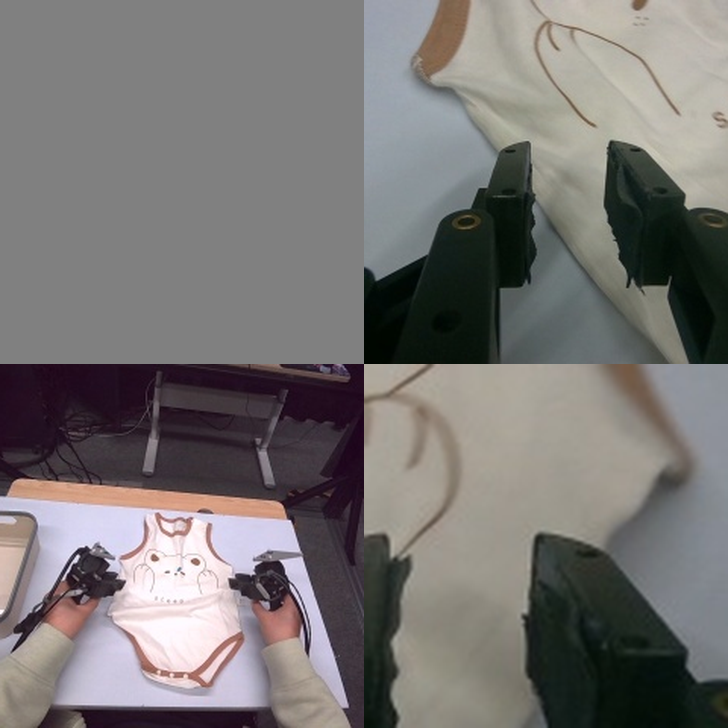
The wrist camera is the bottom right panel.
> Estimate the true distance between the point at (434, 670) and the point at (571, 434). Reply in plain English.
It's about 66 mm.
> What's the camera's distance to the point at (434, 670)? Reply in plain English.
About 143 mm.
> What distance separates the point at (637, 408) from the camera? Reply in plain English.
I'd say 177 mm.
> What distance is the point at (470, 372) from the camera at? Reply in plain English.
Approximately 180 mm.
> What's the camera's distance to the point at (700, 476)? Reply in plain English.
About 169 mm from the camera.
